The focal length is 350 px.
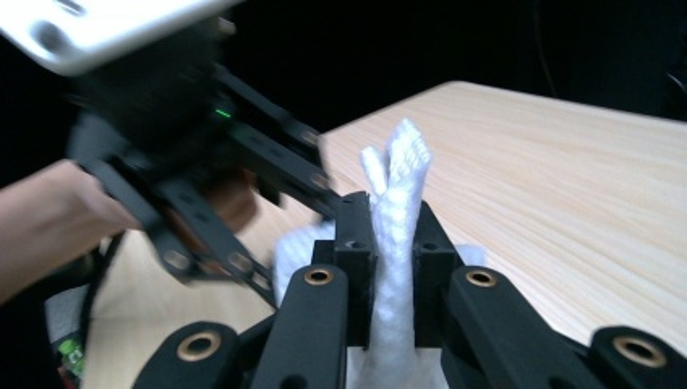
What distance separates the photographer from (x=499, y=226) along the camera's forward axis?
11.85 inches

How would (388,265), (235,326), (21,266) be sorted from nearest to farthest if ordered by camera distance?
(388,265) < (21,266) < (235,326)

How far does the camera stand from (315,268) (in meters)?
0.072

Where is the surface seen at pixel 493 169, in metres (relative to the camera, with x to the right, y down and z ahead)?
(0.161, -0.028, 0.374)

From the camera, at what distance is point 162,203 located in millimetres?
140

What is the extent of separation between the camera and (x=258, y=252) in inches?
13.51

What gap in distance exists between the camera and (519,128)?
1.426 ft

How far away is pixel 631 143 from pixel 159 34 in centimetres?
43.4

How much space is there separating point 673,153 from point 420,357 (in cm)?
39.7

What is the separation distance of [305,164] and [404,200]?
0.069m

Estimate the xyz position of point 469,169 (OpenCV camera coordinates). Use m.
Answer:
(0.139, -0.029, 0.384)

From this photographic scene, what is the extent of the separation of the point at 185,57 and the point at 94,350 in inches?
10.87

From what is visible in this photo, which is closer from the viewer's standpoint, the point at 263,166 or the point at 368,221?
the point at 368,221

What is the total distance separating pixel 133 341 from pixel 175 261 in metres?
0.213

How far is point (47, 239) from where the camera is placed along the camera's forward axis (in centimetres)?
21.1

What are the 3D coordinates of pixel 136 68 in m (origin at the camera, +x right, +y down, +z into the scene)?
(-0.066, -0.041, 0.112)

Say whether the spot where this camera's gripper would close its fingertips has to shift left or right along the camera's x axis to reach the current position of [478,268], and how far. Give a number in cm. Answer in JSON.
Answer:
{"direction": "right", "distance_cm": 1.9}

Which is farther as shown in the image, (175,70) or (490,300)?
(175,70)

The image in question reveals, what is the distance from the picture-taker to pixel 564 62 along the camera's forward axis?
4.245ft

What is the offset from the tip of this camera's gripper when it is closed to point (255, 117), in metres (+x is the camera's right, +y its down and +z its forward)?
(-0.049, -0.044, 0.048)

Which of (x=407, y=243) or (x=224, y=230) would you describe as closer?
(x=407, y=243)

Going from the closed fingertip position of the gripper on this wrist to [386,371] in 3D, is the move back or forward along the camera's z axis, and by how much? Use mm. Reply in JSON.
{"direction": "back", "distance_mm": 36}

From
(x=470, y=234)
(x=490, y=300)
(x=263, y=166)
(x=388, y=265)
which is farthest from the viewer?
(x=470, y=234)

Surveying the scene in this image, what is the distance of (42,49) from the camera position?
93 millimetres

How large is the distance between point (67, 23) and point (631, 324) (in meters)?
0.300

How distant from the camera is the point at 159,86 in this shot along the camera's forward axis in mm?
125

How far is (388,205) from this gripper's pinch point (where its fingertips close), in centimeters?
2.1
